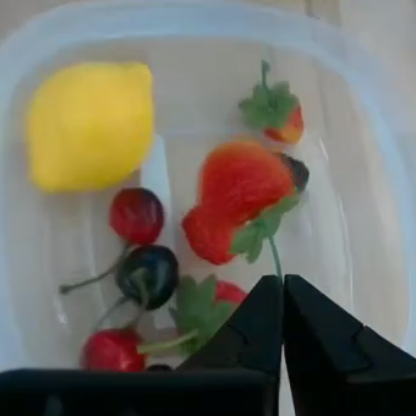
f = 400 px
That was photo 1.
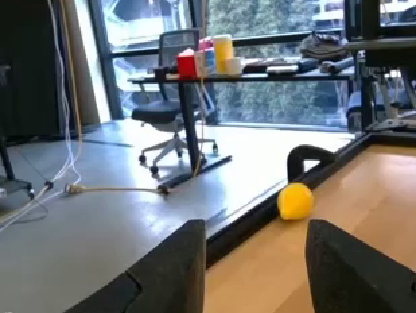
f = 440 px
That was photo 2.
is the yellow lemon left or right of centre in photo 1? Left
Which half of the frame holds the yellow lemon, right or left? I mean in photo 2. Right
